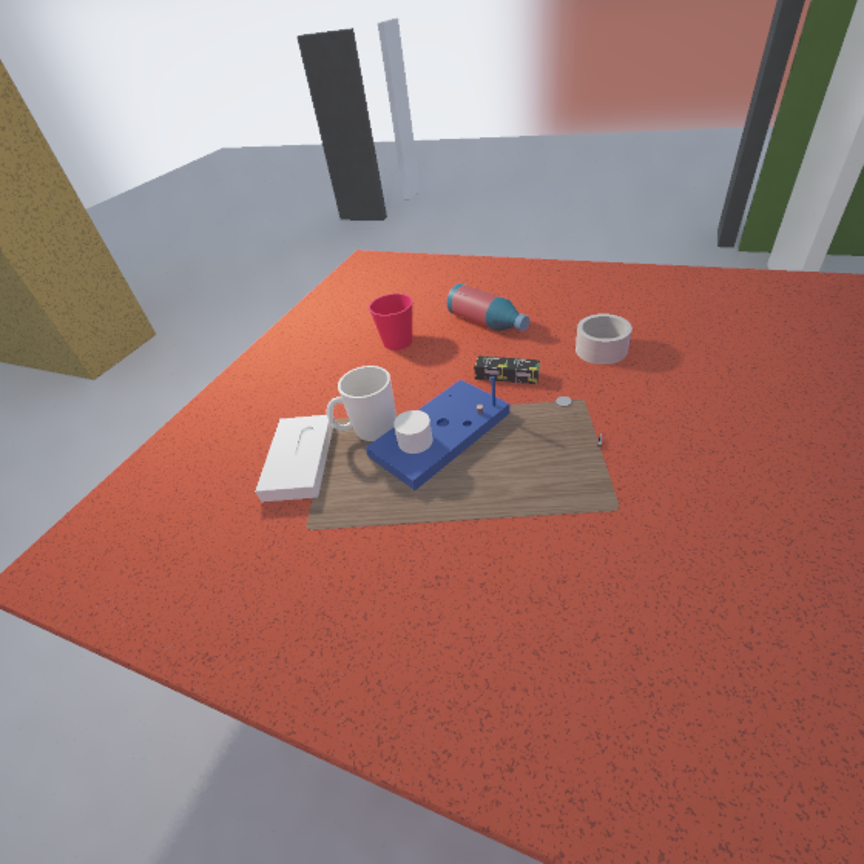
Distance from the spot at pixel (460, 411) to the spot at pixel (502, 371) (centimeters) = 12.3
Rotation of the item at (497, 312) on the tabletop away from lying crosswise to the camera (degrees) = 45
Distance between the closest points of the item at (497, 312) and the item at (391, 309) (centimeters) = 9.1
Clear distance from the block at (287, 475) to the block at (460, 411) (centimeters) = 6.8
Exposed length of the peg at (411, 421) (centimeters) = 4.0
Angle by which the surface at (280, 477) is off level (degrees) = 0
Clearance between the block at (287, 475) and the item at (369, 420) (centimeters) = 1.6
